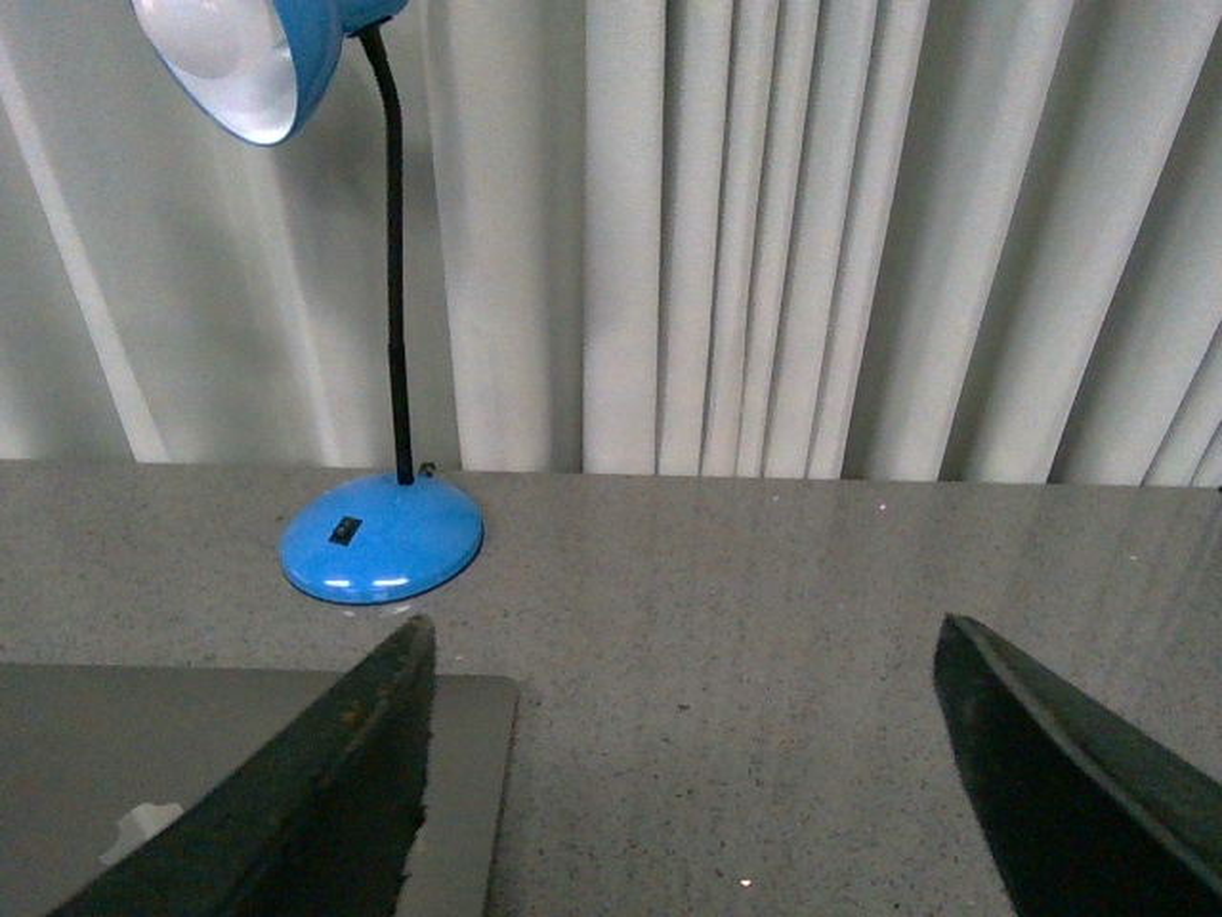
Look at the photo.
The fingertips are 10 inches off the table.
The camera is 13 inches above the table.
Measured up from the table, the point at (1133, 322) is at 5 inches.
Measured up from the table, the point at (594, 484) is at 0 inches.
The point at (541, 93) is 11 inches above the table.
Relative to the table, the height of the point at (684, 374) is 4 inches.
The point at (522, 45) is 12 inches above the table.
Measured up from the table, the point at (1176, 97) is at 11 inches.
